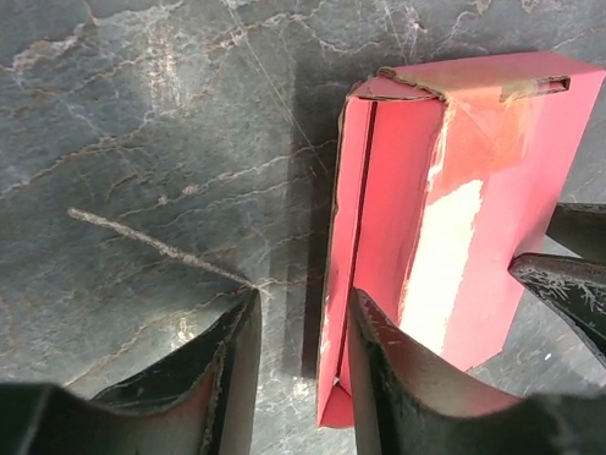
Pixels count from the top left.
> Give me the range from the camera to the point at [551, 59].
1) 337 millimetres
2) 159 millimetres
2)
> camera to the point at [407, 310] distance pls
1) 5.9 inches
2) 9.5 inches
1)
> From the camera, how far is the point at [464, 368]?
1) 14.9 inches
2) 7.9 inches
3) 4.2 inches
2)
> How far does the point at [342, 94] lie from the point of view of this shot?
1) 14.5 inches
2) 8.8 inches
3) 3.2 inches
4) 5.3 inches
4)
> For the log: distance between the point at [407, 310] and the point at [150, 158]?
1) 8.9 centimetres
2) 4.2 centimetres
1)
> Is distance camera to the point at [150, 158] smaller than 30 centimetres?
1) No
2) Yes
2)
